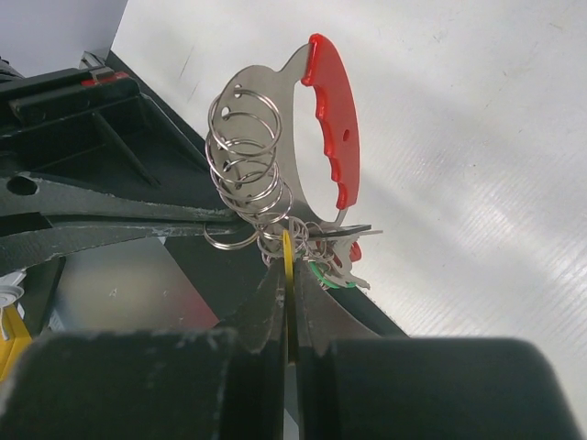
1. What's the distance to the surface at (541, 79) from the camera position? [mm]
270 millimeters.
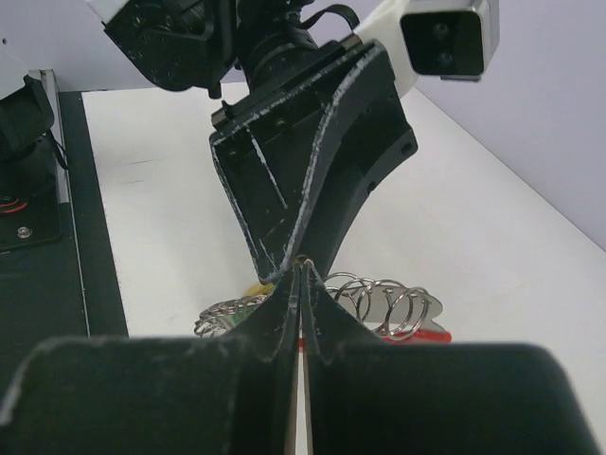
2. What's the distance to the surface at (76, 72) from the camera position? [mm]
675 millimeters.
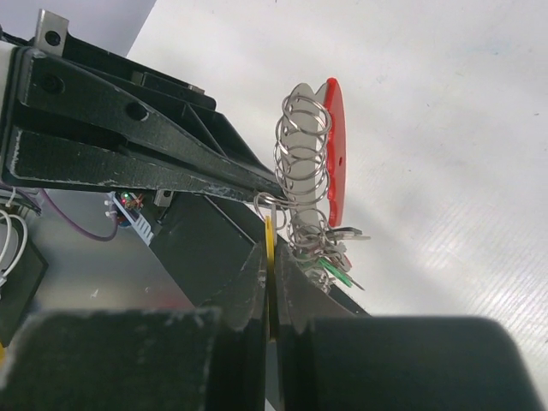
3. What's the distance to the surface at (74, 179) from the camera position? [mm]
149 millimeters.
